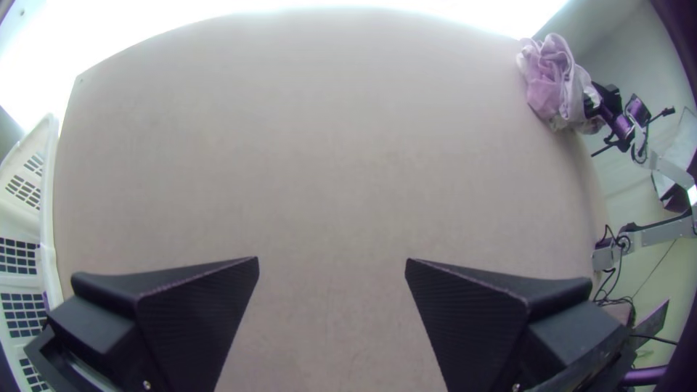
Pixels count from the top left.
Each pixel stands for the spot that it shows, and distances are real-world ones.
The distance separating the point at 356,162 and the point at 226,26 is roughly 28.6 cm.
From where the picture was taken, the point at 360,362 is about 20.2 cm away.
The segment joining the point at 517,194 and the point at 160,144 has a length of 47.6 cm.
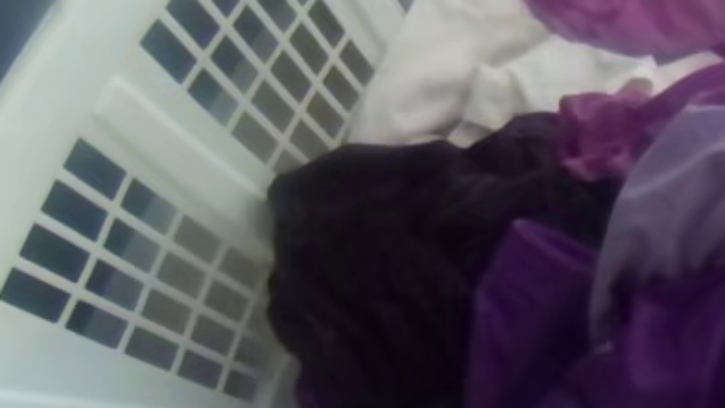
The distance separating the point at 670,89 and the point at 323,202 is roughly 18.8 cm.
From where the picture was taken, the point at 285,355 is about 40.6 cm away.
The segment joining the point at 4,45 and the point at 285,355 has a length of 25.9 cm.
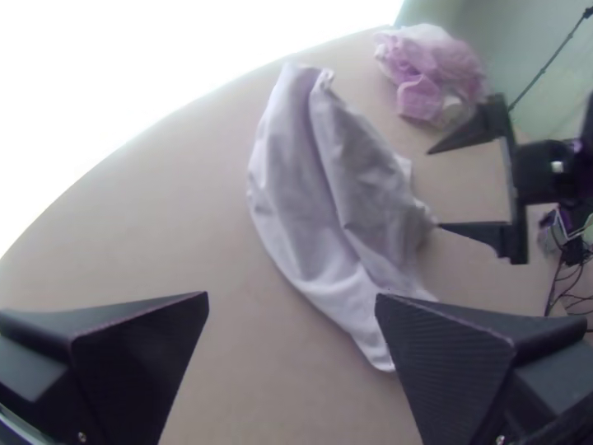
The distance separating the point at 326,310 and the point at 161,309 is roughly 28.2 cm.
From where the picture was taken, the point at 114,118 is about 43.4 cm away.
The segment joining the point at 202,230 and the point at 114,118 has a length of 31.0 cm.
